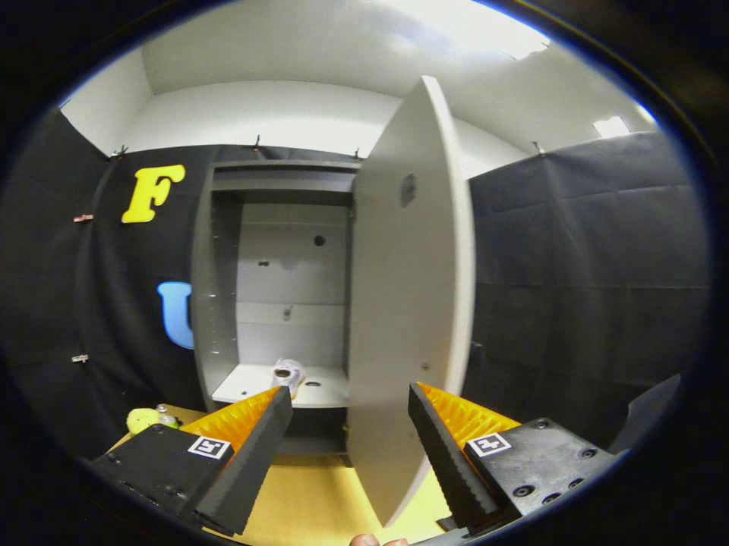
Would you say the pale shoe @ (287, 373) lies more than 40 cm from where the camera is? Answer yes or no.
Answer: Yes.
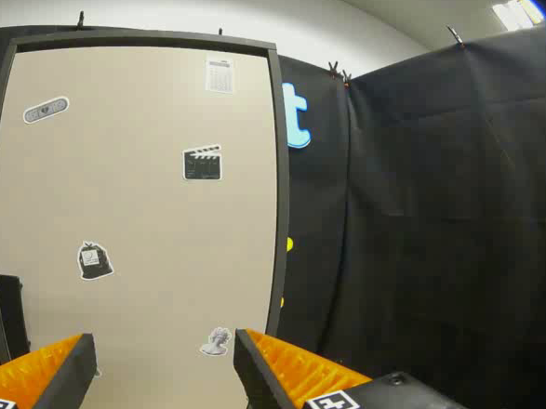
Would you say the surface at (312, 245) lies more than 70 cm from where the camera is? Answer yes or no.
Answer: Yes.
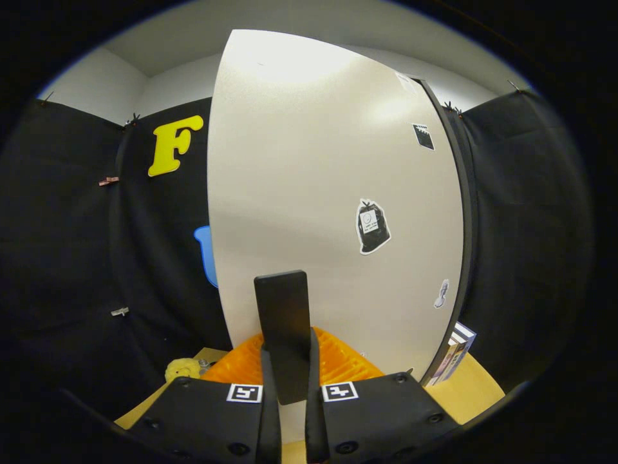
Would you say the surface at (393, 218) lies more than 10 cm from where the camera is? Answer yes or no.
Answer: Yes.
